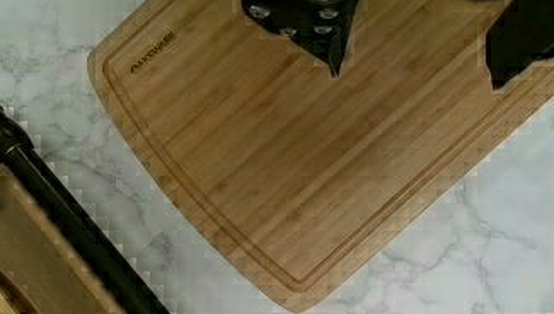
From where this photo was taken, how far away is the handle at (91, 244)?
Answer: Maybe 15 inches.
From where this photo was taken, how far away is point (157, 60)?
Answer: Maybe 19 inches.
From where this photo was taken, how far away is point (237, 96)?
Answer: Maybe 18 inches.
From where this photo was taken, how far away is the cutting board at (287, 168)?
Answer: Maybe 17 inches.
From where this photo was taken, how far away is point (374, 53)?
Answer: Maybe 18 inches.
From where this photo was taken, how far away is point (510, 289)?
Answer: Maybe 16 inches.
